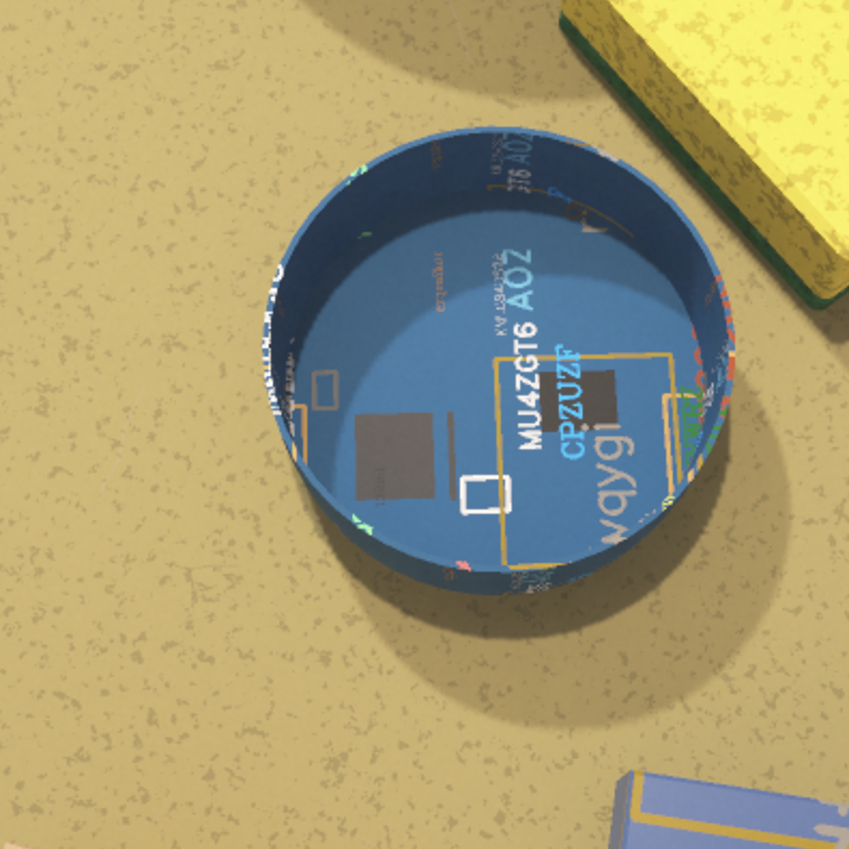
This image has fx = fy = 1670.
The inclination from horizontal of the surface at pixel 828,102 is 0°.
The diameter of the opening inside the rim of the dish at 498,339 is 86mm.
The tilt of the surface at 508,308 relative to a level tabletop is 0°.
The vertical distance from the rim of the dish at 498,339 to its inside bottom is 25mm.
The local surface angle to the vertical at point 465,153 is 1°.
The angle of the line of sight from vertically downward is 17°.
